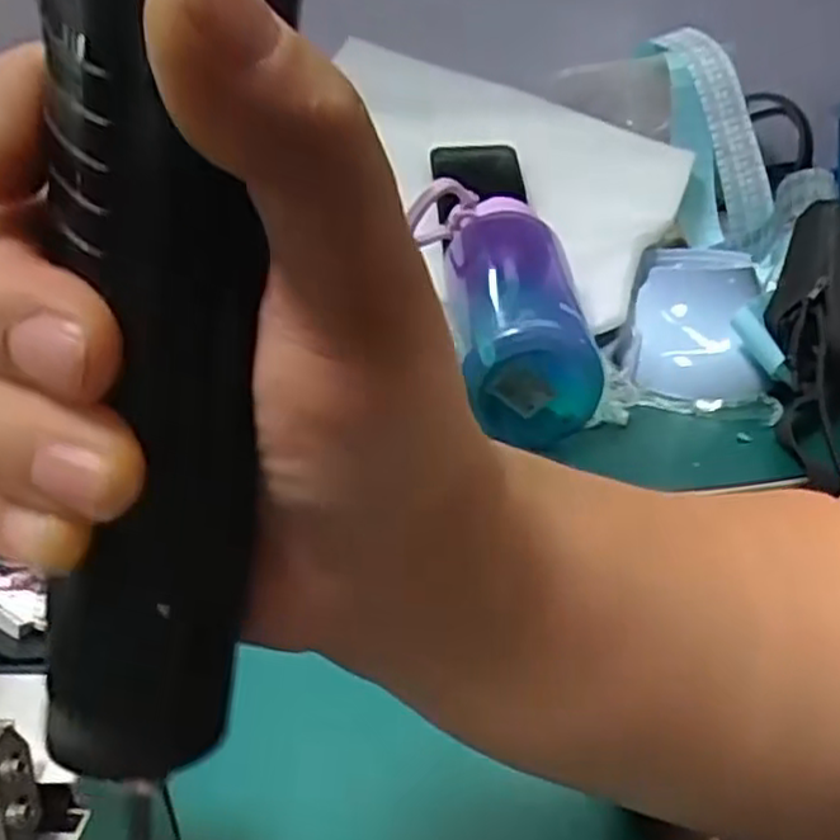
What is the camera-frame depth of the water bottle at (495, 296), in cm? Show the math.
Edge pixels: (452, 179), (544, 449)
Actual span across the line of sight ~ 18.8 cm
Span in pixels = sqrt((544 - 452)**2 + (449 - 179)**2) = 285 px
Focal length ~ 860 px
Distance from the camera = focal length * actual span / span in pixels = 860 * 18.8 / 285 = 56.7 cm
